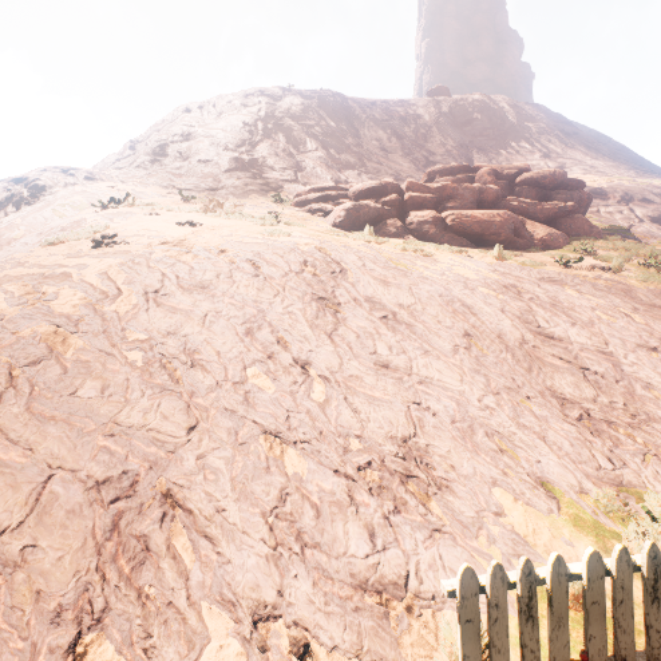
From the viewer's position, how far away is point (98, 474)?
3883 millimetres

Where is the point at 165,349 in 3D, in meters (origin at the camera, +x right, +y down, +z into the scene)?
(-2.25, 0.25, 5.63)

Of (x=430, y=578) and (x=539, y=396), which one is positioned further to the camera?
(x=539, y=396)

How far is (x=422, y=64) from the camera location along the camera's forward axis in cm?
7096

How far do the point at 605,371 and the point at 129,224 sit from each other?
12023 mm

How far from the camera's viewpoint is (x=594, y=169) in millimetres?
48383

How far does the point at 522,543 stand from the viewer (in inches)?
184

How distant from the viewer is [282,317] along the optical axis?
6970 millimetres

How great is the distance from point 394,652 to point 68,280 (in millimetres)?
6637

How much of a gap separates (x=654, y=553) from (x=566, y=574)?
70 cm

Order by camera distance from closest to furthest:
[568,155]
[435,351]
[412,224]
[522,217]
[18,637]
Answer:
[18,637], [435,351], [412,224], [522,217], [568,155]

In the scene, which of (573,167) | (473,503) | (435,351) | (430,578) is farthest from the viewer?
(573,167)

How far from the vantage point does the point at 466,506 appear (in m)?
4.87

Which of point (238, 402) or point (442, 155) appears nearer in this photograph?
point (238, 402)

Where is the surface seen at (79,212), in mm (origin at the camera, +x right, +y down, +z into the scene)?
(-9978, -4726, 15957)

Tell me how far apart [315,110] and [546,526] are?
3977 cm

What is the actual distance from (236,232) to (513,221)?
11.6 metres

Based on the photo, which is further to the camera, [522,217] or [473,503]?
[522,217]

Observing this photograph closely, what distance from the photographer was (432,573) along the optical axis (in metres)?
4.11

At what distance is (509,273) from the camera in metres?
11.4

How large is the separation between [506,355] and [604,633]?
5.14 m

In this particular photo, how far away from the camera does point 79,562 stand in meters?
3.28

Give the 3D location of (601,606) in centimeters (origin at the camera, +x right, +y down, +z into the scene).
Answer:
(190, 195, 333)
